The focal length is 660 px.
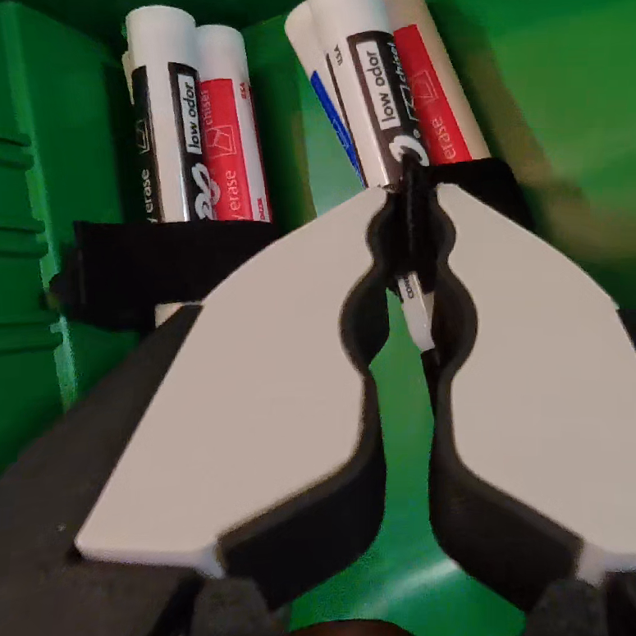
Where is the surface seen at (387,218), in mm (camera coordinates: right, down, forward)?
(13, -19, 120)

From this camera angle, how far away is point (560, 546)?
0.212ft

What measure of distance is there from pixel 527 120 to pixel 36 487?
0.477 feet

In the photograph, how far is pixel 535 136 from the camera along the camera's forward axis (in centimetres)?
16.9

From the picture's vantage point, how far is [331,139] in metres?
0.195

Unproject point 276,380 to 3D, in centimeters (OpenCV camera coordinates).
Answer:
(-0.4, 0.7, 8.6)

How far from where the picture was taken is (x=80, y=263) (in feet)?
0.542

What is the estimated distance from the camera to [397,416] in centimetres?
19.0

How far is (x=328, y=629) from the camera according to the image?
201 millimetres

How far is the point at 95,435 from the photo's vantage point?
0.082 m

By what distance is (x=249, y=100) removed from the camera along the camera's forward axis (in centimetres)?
19.4

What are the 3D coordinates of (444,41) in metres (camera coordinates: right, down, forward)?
(0.037, -0.080, 0.179)

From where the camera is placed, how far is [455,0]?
0.176 meters
